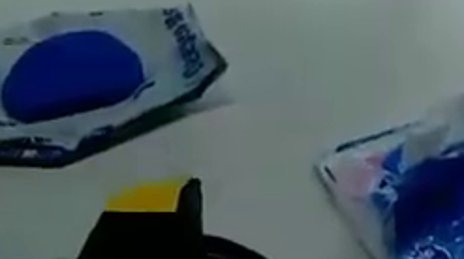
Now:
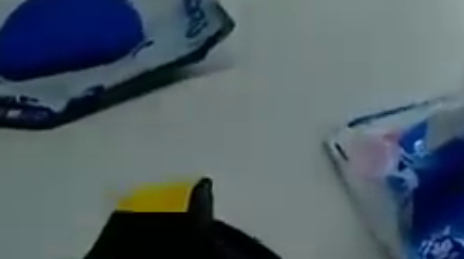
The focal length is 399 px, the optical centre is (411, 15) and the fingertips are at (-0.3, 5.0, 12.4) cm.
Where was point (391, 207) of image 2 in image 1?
[376, 221]
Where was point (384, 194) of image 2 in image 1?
[369, 210]
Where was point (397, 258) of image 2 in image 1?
out of view
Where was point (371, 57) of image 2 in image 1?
[355, 86]
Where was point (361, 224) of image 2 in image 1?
[352, 238]
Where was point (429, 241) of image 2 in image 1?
[412, 250]
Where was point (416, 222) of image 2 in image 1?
[398, 233]
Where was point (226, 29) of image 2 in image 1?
[220, 68]
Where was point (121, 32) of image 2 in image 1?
[123, 75]
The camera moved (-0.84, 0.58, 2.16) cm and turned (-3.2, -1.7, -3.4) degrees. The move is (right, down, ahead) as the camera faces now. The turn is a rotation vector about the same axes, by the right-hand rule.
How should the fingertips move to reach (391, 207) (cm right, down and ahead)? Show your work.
Match in image 1: (376, 221)
Lens distortion: too large to triangulate
Estimated depth ~ 15.4 cm
Right of the camera ~ -0.8 cm
Down from the camera ~ 8.1 cm
From the fingertips = (right, down, depth) - fingertips = (-0.8, 8.1, 15.4) - (-0.3, 5.0, 12.4) = (-0.5, 3.1, 3.0) cm
Between the fingers? no
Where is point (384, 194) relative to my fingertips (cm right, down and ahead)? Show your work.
Match in image 1: (369, 210)
Lens distortion: too large to triangulate
Estimated depth ~ 15.6 cm
Right of the camera ~ -1.2 cm
Down from the camera ~ 7.6 cm
From the fingertips = (right, down, depth) - fingertips = (-1.2, 7.6, 15.6) - (-0.3, 5.0, 12.4) = (-0.9, 2.6, 3.2) cm
Between the fingers? no
